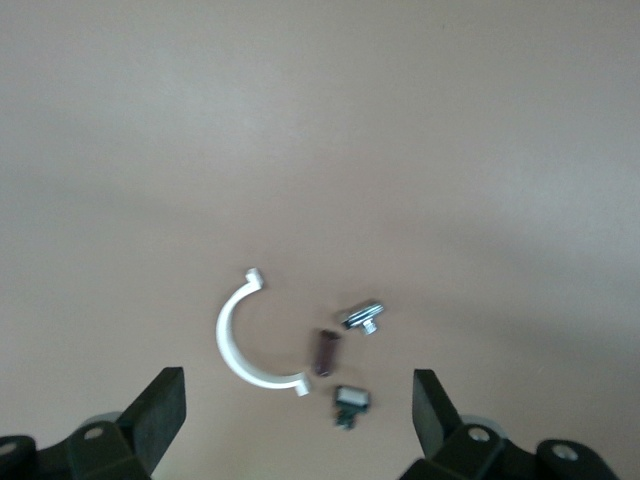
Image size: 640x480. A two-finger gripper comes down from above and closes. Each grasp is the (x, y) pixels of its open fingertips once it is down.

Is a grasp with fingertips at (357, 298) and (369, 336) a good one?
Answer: Yes

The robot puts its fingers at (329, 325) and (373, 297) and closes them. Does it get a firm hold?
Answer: No

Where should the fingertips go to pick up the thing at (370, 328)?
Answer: [[355, 301], [373, 335]]

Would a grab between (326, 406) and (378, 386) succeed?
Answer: Yes

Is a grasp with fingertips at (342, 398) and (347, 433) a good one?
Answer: No

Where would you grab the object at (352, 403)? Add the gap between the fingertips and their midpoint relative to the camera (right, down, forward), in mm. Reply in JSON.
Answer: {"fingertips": [[341, 430], [355, 384]], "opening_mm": 81, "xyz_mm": [38, 245, 579]}

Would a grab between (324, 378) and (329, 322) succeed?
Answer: Yes

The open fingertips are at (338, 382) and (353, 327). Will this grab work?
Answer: No

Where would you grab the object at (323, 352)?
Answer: [[310, 348], [341, 354]]

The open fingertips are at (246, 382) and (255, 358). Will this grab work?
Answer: Yes

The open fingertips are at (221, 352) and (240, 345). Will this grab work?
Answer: Yes

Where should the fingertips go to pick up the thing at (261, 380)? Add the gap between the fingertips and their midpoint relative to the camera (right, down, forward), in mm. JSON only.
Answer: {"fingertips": [[217, 351], [243, 344]], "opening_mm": 43, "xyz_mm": [-138, 155, 579]}

